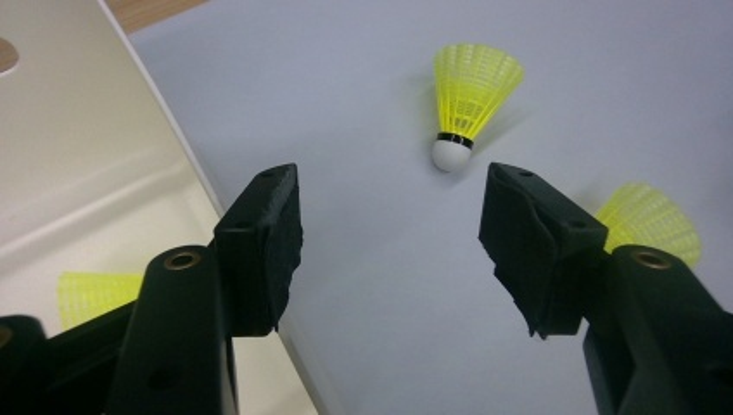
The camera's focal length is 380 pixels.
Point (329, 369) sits 9.1 inches from the camera.
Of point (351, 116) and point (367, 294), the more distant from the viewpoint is point (351, 116).
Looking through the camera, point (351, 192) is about 10.6 inches away.
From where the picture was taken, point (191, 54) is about 11.5 inches away.
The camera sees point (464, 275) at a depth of 10.2 inches.
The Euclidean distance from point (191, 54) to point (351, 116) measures 5.3 inches.
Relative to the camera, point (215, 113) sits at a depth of 10.9 inches.
